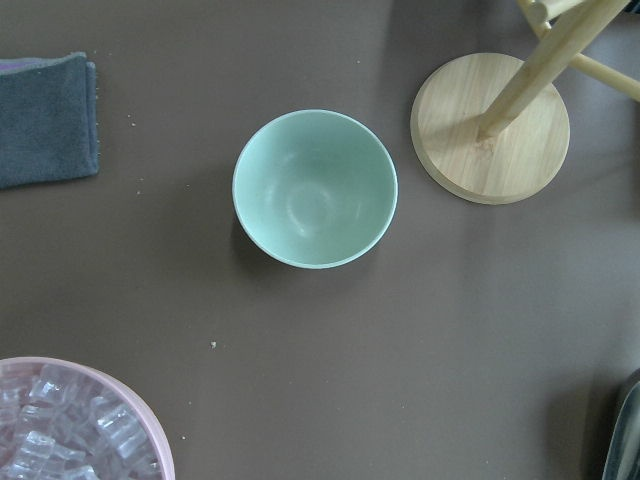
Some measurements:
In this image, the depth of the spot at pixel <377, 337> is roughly 16 in.
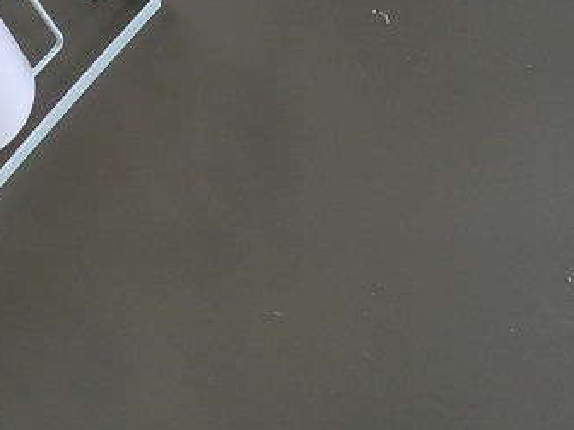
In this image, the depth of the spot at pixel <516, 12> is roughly 18 in.
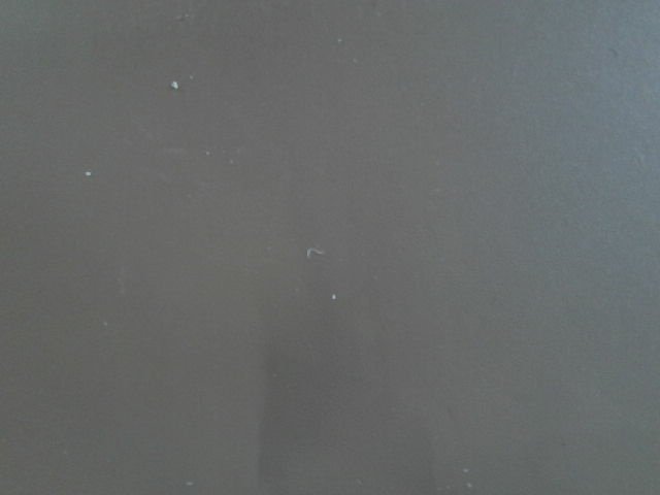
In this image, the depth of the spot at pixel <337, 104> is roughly 7 in.
